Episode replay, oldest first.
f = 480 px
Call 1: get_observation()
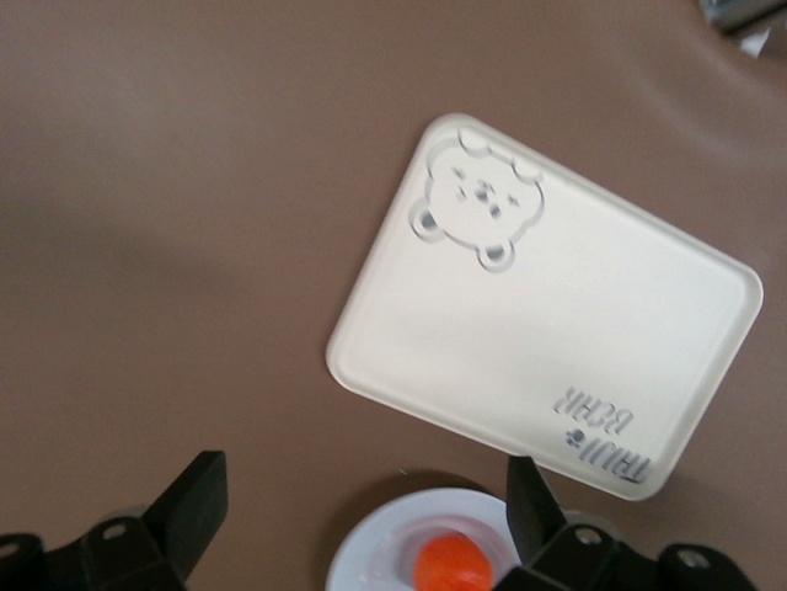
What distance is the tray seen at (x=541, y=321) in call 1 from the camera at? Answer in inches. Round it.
18 in
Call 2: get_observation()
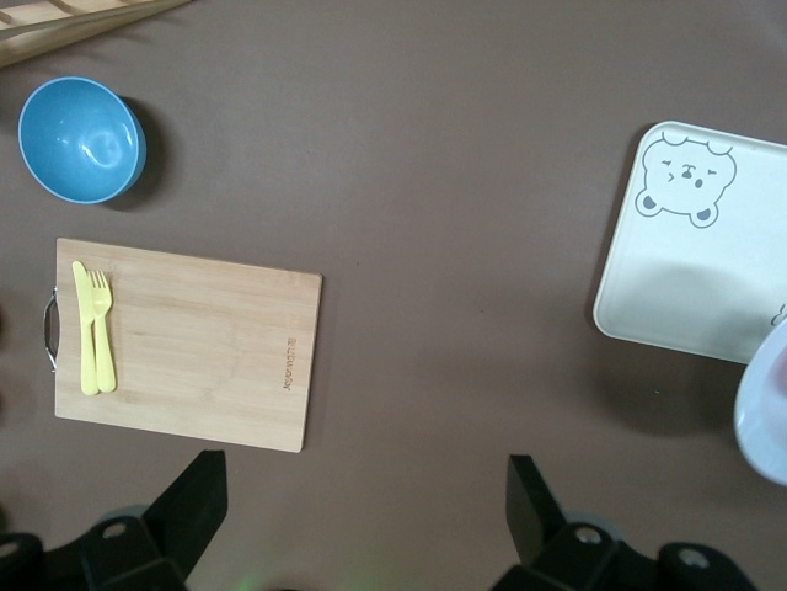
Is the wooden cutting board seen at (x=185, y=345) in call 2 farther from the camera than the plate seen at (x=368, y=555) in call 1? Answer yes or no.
Yes
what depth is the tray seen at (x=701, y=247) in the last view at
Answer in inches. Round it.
23 in
